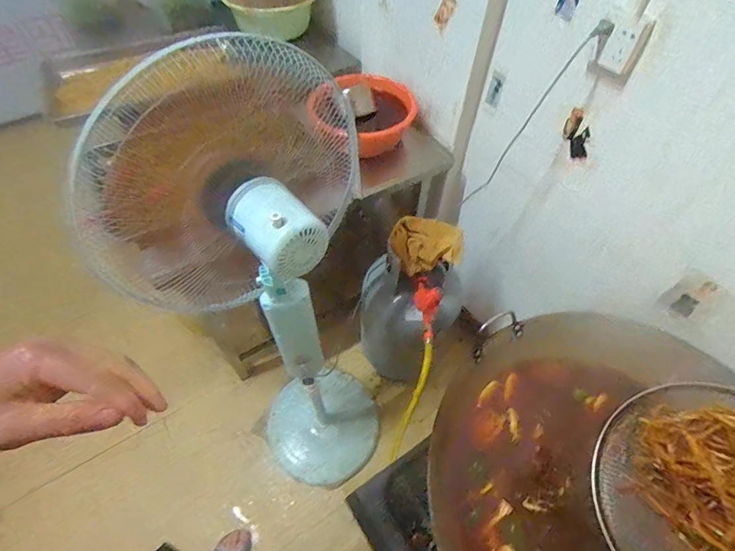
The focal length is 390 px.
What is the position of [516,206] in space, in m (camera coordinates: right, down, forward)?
(0.400, -0.185, 1.054)

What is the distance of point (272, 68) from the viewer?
64.3 centimetres

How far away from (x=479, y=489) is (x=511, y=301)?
70.4cm

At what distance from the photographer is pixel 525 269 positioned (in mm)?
1153

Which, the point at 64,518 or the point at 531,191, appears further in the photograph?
the point at 64,518

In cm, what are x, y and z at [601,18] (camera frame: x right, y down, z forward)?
(37.7, -41.6, 63.5)

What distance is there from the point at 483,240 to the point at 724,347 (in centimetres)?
62.1

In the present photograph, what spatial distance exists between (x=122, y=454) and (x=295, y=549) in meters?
0.618

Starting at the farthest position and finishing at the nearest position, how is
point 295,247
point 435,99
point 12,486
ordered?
point 12,486
point 435,99
point 295,247

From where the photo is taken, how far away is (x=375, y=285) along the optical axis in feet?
3.768

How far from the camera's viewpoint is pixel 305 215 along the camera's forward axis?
0.553 m

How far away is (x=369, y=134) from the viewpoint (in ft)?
3.334

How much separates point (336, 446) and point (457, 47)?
120.0 cm

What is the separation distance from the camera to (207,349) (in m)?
1.338

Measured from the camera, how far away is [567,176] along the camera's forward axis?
34.99 inches

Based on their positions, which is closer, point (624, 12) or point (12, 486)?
point (624, 12)

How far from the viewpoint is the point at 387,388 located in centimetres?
147.0

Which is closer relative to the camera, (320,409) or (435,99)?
(435,99)

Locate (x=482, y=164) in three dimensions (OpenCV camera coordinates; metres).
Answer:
(0.315, -0.304, 1.080)

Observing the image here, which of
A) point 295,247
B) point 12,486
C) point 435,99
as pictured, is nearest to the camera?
point 295,247

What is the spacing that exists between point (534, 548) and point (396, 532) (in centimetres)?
25.1

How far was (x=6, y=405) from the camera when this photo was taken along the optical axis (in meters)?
0.256

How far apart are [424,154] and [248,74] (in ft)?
1.890
